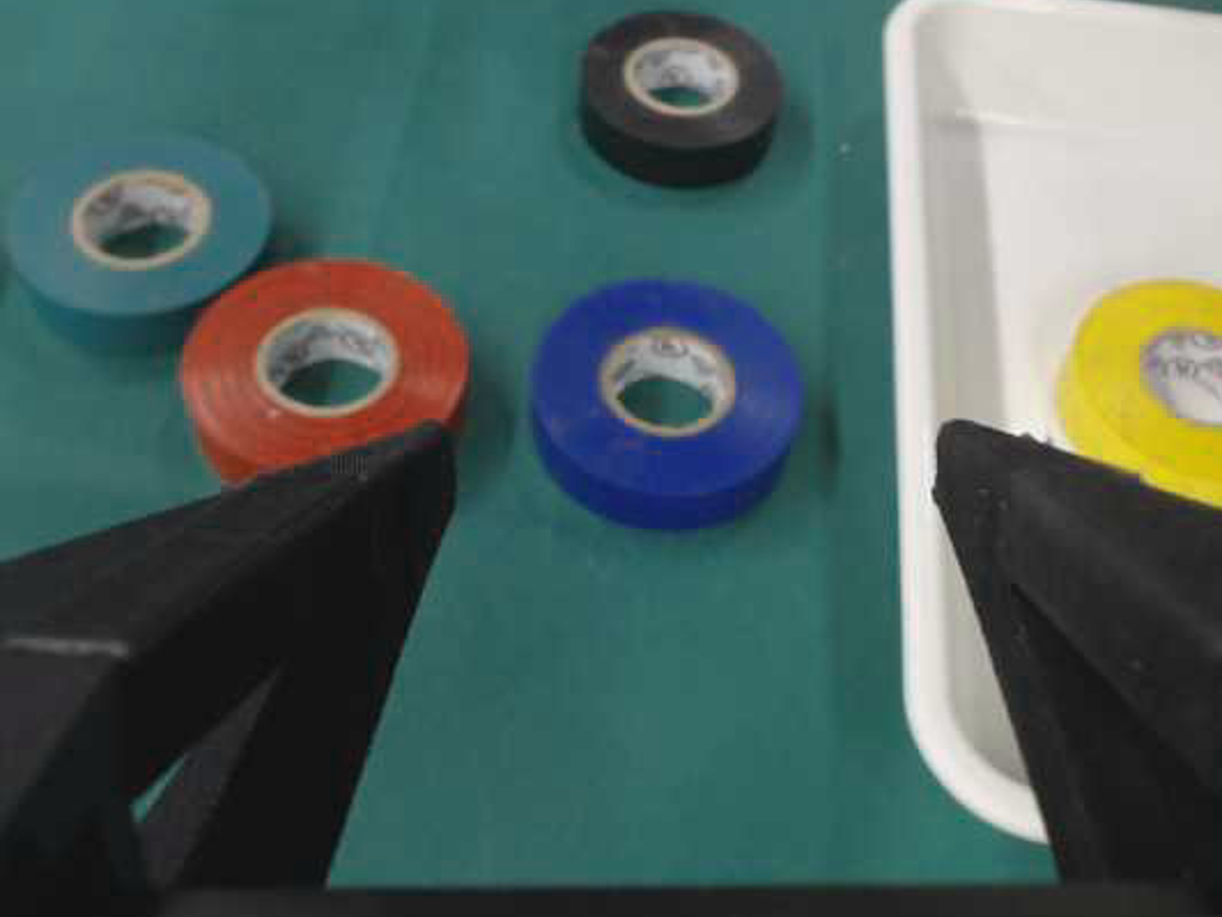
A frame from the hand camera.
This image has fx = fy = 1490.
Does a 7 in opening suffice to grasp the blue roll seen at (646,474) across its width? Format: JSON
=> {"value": true}
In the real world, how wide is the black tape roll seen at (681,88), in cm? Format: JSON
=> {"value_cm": 6.3}
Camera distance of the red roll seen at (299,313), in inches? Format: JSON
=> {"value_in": 15.8}
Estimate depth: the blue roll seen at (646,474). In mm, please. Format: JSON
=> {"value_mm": 383}
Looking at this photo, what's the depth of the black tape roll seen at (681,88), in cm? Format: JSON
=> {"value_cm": 49.8}
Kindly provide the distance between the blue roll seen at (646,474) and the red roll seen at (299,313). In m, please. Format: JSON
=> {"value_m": 0.105}
